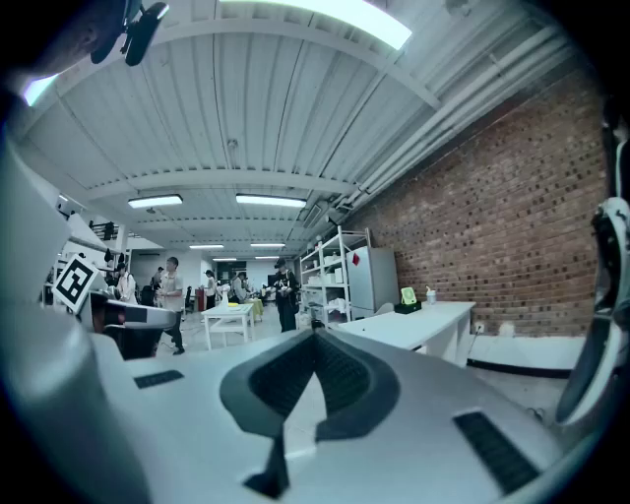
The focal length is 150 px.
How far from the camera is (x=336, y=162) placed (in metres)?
2.18

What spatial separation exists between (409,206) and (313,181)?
5.231 feet

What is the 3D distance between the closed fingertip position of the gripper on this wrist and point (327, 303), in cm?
319.2

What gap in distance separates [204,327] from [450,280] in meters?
5.14

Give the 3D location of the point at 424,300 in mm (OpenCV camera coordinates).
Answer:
(1415, 604, 1671)

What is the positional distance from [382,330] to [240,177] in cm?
262.5

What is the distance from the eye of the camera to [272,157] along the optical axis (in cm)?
194.9

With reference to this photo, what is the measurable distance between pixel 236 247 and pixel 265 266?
4.114 ft

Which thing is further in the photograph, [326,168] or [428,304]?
[326,168]

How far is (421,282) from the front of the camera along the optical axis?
173.9 cm

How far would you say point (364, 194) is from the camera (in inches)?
95.41

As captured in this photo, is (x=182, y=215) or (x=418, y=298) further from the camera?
(x=182, y=215)

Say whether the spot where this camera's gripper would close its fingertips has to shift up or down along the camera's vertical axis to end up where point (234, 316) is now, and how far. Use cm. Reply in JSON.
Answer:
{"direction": "down", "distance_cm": 72.2}

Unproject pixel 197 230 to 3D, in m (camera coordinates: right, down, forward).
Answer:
(-3.714, -0.744, 3.900)

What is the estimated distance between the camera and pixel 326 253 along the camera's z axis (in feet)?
12.29

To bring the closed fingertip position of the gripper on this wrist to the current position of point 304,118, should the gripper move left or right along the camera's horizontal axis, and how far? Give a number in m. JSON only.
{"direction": "left", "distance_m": 0.136}

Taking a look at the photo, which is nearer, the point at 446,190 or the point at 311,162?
the point at 446,190

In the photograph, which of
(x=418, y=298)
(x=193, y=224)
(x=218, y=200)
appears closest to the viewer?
(x=418, y=298)

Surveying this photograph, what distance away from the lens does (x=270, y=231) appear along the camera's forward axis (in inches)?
186.88

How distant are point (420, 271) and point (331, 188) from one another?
1.99 metres

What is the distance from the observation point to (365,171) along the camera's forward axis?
7.828ft

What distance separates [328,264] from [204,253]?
16.689ft

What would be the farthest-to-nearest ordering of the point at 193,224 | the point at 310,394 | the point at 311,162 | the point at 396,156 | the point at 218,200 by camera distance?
1. the point at 193,224
2. the point at 218,200
3. the point at 311,162
4. the point at 396,156
5. the point at 310,394

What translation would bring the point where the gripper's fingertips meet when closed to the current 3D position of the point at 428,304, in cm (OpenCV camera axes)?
(121.7, 48.8, 124.9)

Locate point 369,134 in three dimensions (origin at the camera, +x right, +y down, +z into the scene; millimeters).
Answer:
(707, -1615, 1625)

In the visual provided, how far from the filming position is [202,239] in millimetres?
4562

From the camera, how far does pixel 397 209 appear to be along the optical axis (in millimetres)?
2114
